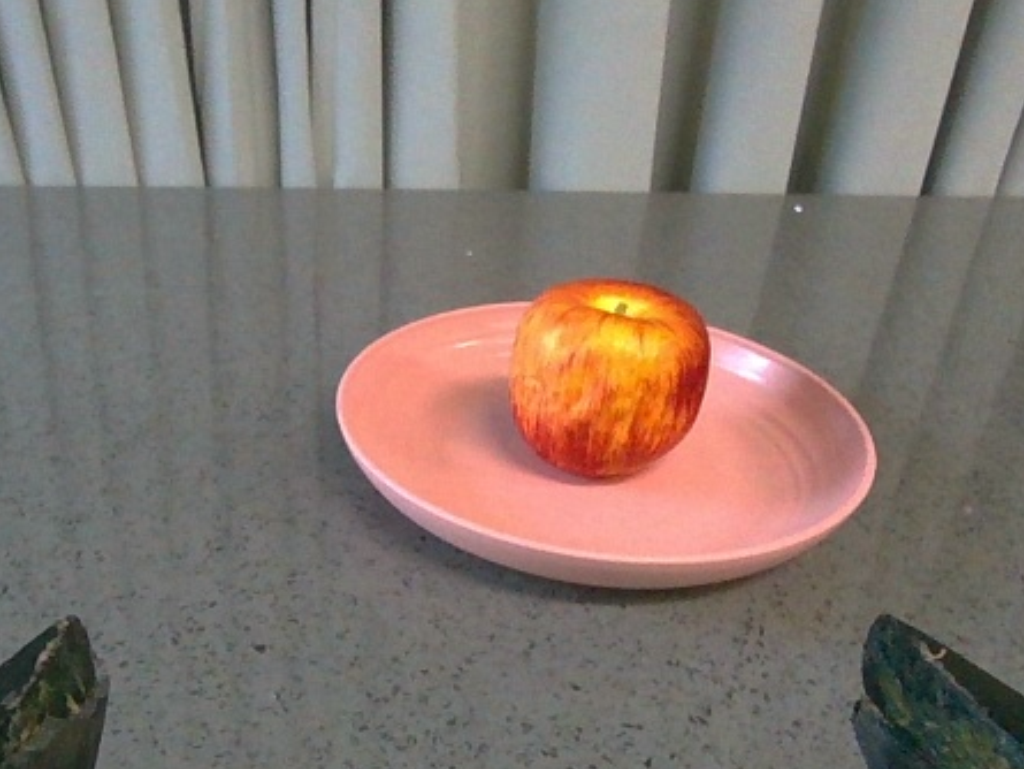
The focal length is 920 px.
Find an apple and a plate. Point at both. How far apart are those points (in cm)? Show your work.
Apple: pixel (610, 376), depth ~ 30.1 cm
Plate: pixel (749, 519), depth ~ 31.6 cm
Gap across the image ~ 7.1 cm
Depth gap = 31.6 - 30.1 = 1.5 cm
Distance = sqrt(gap across the image**2 + depth gap**2) = sqrt(7.1**2 + 1.5**2) = 7.3 cm
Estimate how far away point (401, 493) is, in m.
0.288
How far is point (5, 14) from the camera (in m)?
0.647
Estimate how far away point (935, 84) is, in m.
0.670
